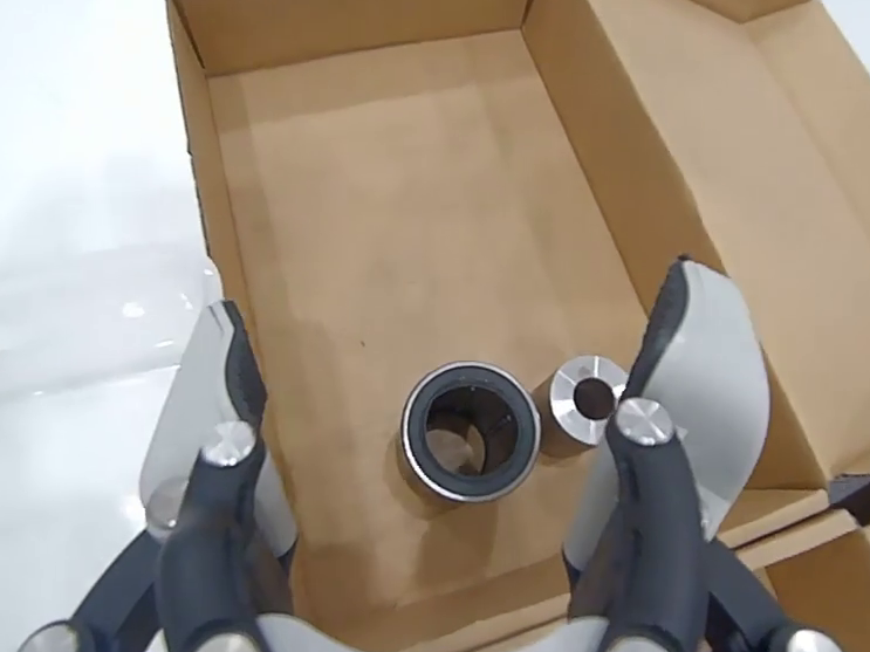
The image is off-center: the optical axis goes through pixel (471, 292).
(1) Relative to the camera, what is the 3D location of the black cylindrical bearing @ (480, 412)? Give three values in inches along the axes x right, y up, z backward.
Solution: (0.4, -1.9, -9.3)
